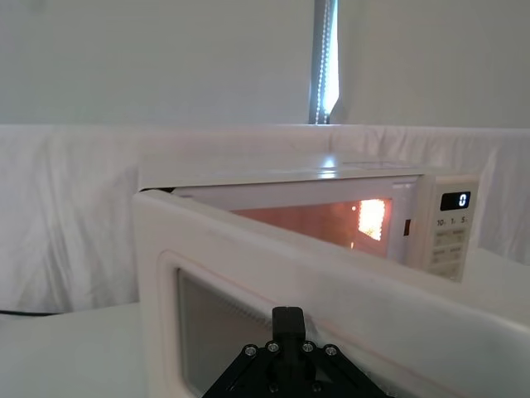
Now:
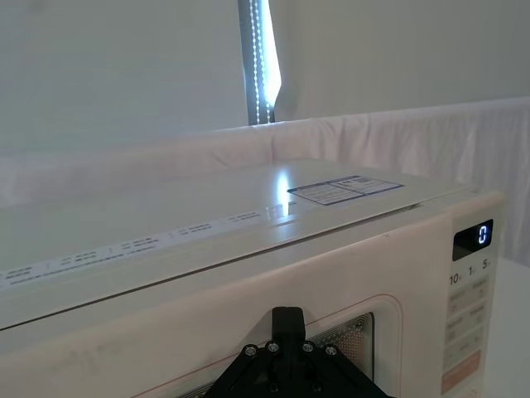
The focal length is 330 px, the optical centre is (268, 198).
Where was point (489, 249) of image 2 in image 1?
[466, 211]
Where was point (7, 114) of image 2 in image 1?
[142, 98]
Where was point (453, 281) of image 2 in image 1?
[439, 223]
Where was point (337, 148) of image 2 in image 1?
[377, 149]
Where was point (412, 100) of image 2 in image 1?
[448, 121]
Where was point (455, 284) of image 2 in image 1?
[440, 226]
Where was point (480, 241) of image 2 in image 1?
[460, 204]
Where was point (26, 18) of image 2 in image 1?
[166, 34]
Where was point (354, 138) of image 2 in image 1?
[392, 143]
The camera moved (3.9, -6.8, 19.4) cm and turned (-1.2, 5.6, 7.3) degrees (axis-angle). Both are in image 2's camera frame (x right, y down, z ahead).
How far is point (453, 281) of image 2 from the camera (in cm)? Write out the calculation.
Same point in image 1: (439, 223)
Lens distortion: small
Without the rotation = (439, 223) rotated by (1.2, -5.6, -7.3) degrees = (401, 196)
Disparity in y = 196 - 281 = -85 px
Pixels from centre = 196 - 198 = -2 px
Depth = (focal length * move down - pixels from centre * move ahead) / disparity = (330 * (-6.8) - (-2) * 19.4) / (-85) = (-2244 - (-38.8)) / (-85) = -2205.2 / (-85) = 25.9 cm
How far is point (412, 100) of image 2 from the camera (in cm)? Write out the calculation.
Same point in image 1: (448, 121)
Lens distortion: small
Without the rotation = (448, 121) rotated by (1.2, -5.6, -7.3) degrees = (398, 98)
Disparity in x = 398 - 412 = -14 px
Pixels from centre = 398 - 268 = 130 px
Depth = (focal length * move right - pixels from centre * move ahead) / disparity = (330 * 3.9 - 130 * 19.4) / (-14) = (1287 - 2522) / (-14) = -1235 / (-14) = 88.2 cm
